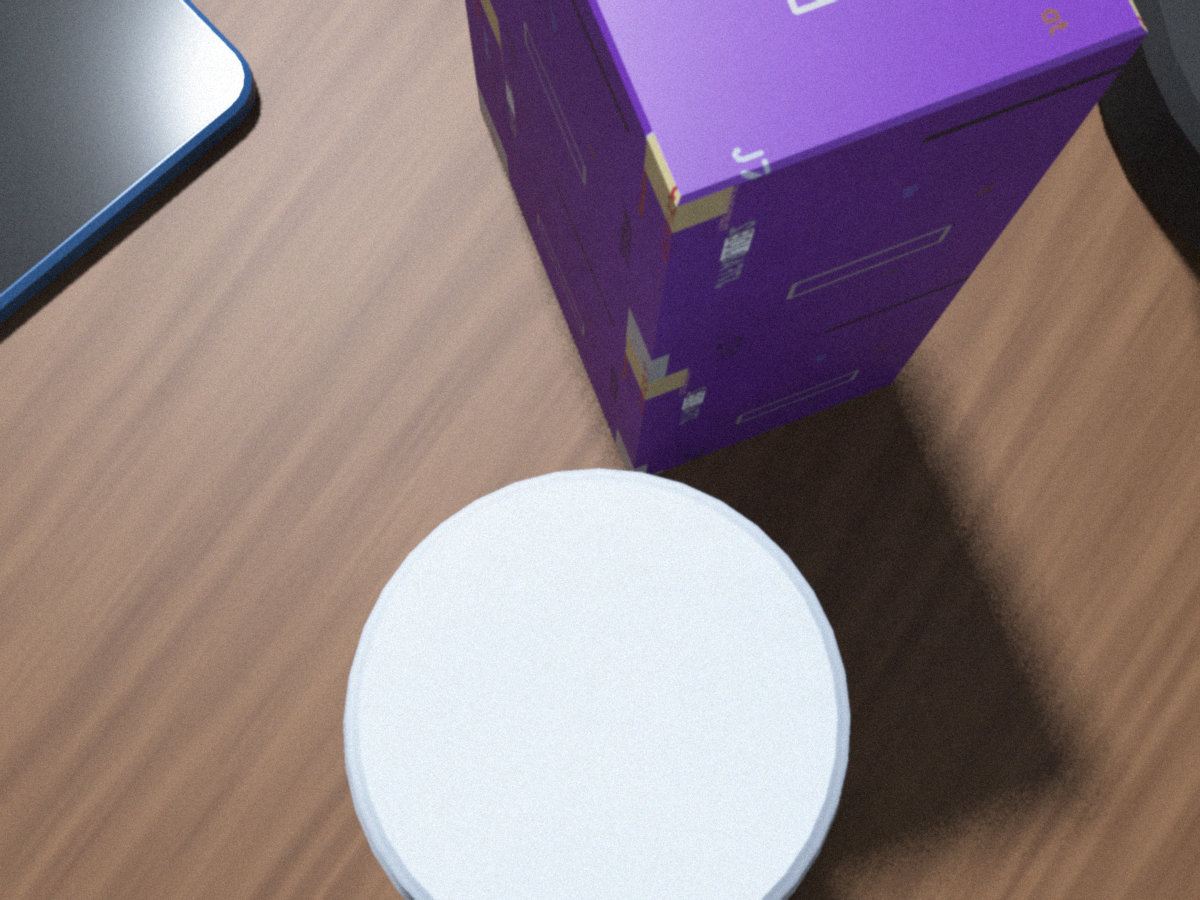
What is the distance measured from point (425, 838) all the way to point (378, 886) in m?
0.131

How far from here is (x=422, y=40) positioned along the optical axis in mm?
367

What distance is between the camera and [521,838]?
0.204m

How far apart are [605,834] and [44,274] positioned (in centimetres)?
20.6

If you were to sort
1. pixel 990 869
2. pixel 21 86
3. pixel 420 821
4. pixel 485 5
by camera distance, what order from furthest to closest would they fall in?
pixel 21 86 > pixel 990 869 > pixel 485 5 > pixel 420 821

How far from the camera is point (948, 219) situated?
0.781 ft

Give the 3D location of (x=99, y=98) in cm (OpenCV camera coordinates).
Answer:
(-10.9, -7.7, 35.4)

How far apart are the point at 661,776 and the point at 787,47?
0.298 feet

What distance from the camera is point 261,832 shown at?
32.9cm

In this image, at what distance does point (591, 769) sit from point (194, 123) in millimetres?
204

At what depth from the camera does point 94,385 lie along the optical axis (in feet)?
1.143

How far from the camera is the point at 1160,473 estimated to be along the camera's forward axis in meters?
0.347

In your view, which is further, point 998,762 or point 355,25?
point 355,25

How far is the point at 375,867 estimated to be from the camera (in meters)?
0.327

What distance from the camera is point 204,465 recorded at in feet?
1.131

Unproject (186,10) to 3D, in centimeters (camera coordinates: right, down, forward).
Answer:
(-9.1, -9.7, 35.9)

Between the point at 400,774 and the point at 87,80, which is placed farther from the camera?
the point at 87,80
